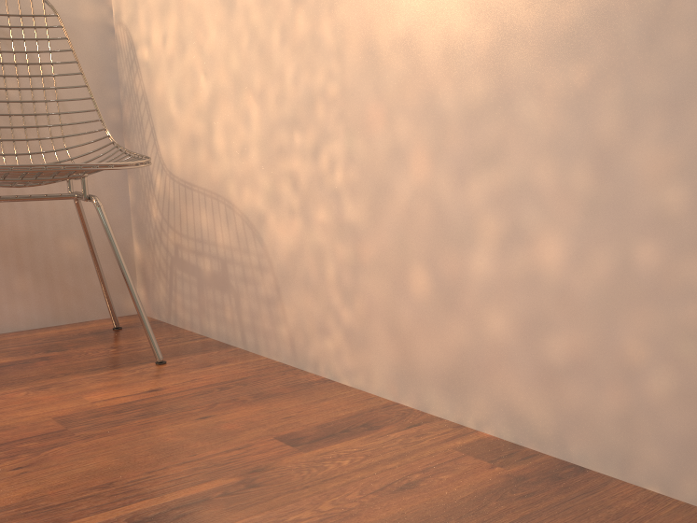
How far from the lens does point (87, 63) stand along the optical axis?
241cm

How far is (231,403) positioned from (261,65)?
0.75 metres

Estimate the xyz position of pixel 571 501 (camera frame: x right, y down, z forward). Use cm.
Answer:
(32, 34, 114)

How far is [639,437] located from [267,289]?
1.02 m

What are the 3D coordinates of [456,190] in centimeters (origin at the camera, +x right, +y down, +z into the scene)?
(19, -12, 143)

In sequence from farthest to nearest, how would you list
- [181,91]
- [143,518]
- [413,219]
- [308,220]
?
1. [181,91]
2. [308,220]
3. [413,219]
4. [143,518]

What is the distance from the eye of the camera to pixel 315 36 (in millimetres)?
1710

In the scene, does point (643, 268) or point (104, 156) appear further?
point (104, 156)

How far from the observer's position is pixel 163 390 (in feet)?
5.70

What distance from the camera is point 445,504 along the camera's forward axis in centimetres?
114

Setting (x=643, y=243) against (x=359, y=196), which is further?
(x=359, y=196)

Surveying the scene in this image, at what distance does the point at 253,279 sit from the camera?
2.01 m

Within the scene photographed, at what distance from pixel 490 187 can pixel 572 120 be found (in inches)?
7.5

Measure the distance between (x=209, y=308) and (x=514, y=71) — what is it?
1163 millimetres

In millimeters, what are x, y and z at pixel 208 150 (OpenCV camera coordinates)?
(-344, -269, 2105)

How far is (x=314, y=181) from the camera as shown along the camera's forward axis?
5.78ft

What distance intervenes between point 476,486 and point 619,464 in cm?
22

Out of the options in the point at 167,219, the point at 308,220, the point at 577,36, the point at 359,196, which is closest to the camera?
the point at 577,36

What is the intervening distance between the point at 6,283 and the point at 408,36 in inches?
55.2

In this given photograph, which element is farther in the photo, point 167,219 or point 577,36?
point 167,219

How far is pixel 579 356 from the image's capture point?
49.4 inches

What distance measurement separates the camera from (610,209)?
1.19 metres

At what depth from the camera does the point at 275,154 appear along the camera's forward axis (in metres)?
1.87
